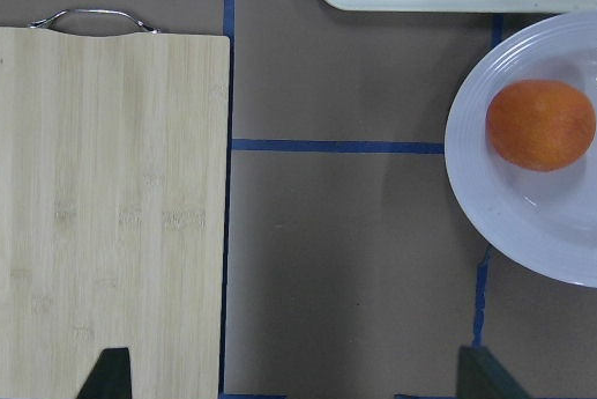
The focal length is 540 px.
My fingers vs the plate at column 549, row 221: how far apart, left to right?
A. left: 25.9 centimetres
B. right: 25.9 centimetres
B
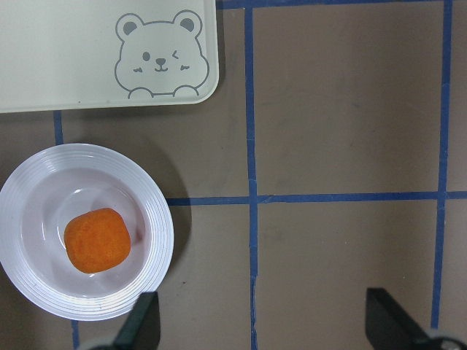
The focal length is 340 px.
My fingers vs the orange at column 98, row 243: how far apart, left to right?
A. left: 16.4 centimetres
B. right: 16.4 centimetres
A
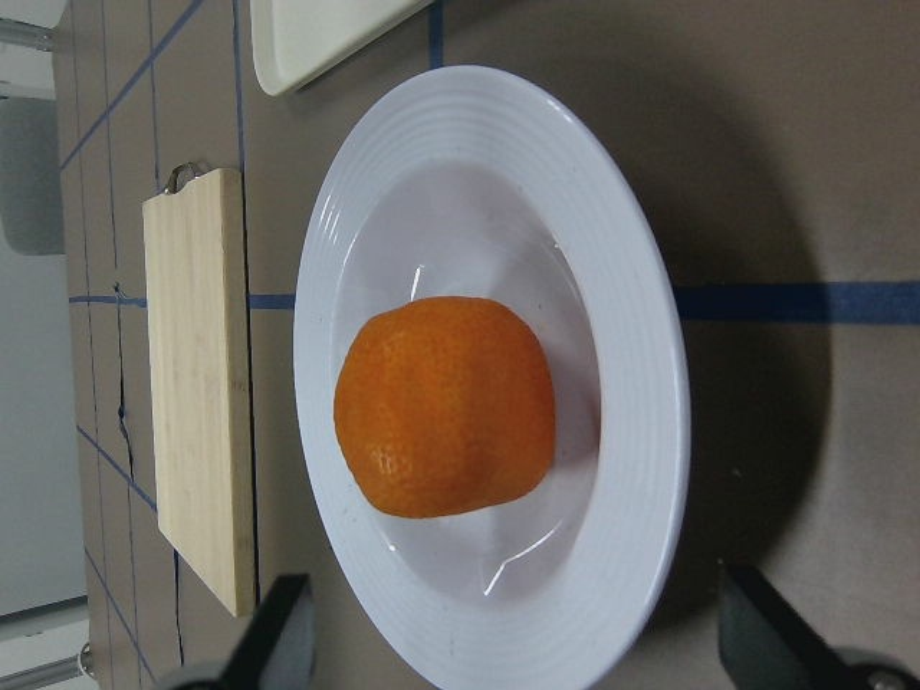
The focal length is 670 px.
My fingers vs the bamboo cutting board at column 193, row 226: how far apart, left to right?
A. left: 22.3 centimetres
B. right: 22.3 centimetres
A
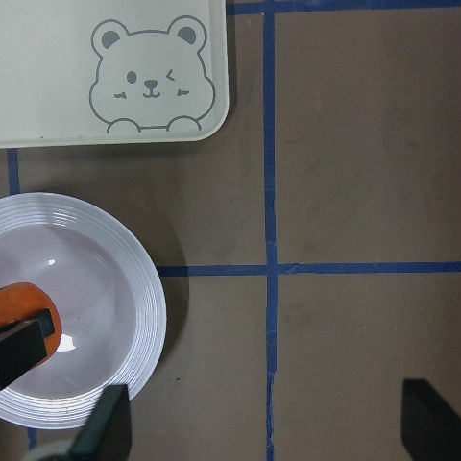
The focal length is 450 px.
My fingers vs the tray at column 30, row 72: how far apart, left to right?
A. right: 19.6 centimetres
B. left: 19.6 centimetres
B
